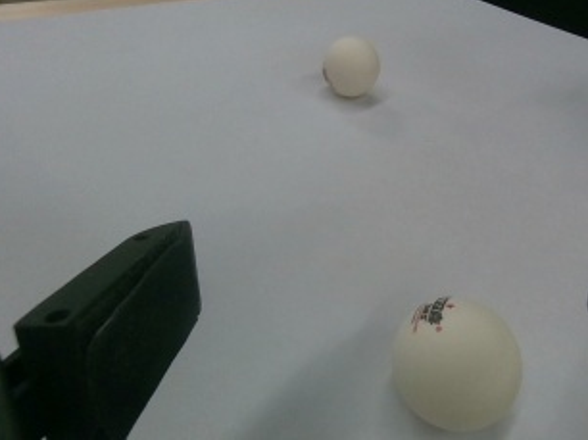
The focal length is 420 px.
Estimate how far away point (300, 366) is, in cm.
14.6
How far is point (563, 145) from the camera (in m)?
0.294
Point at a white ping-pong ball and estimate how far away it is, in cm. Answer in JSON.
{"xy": [458, 356], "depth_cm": 11.7}
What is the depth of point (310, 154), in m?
0.241
